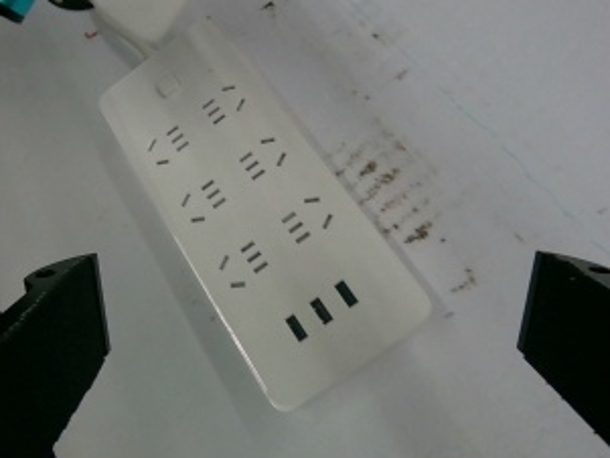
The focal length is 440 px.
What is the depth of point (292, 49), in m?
0.277
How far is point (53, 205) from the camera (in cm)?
29.5
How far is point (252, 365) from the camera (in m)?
0.206
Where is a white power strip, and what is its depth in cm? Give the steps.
Location: (317, 296)
Opposite edges: (188, 260), (323, 164)
Apparent span = √((323 − 188)² + (260 − 164)²) = 166 px
Actual span ≈ 8.5 cm
Depth = focal length × actual span ÷ apparent span = 440 × 8.5 ÷ 166 = 22.5 cm
